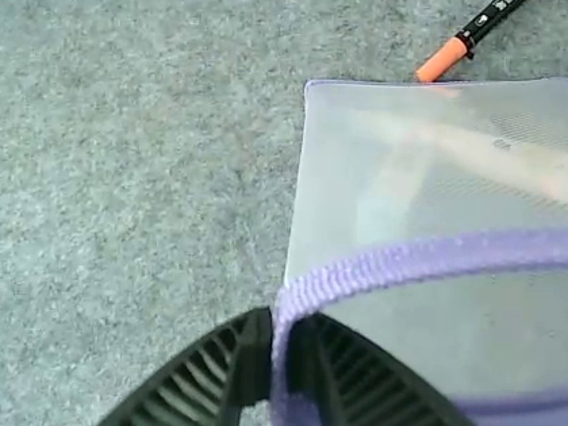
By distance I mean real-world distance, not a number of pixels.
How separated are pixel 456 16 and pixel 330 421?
8.09 inches

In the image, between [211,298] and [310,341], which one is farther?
[211,298]

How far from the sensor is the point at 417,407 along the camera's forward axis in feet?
0.323

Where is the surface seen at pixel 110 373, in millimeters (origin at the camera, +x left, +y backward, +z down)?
(76, -273, 70)

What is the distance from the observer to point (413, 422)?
9.5 centimetres

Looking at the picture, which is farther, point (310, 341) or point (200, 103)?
point (200, 103)

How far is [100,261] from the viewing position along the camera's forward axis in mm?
274

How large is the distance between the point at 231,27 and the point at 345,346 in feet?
0.625

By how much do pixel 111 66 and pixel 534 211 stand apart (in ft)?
0.625

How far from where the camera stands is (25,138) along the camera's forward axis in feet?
0.927

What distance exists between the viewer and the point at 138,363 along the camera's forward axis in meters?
0.272

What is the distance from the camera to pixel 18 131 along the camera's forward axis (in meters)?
0.283

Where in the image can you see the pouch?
(503, 234)

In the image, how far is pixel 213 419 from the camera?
98 mm

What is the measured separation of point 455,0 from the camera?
25.9 cm

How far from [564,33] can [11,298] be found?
26.4 centimetres

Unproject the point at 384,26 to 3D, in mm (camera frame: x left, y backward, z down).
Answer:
(-43, -263, -80)
